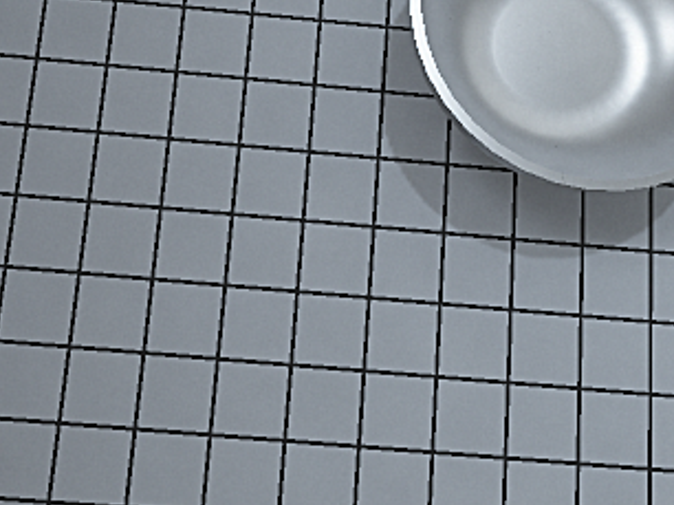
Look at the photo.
What's the camera's distance to the bowl at (593, 14) (cm)? A rough figure will do. Reply in plain English. Answer: Close to 22 centimeters.
Could you estimate how far the point at (346, 395) is from the camera (cm)? A rough figure will do. Reply in plain English. Answer: Maybe 21 centimeters.
Estimate the camera's range to the point at (622, 159). Measure in cm. A rough figure will do. Reply in plain English. Answer: Around 21 centimeters.
Let me check the distance from the point at (346, 395) to the bowl at (593, 14). Measure in cm. A rough figure will do. Reply in plain English. Answer: roughly 15 centimeters
Please verify whether the lens is less than 13 centimeters from the point at (64, 117). Answer: No
From the camera, how far is the point at (34, 327) (cm)? A rough figure will do. Reply in plain English. Answer: Approximately 20 centimeters.
What's the length of the vector from the point at (190, 400) to the point at (294, 347) (cm)? A rough figure will do. Reply in plain English. Answer: roughly 4 centimeters
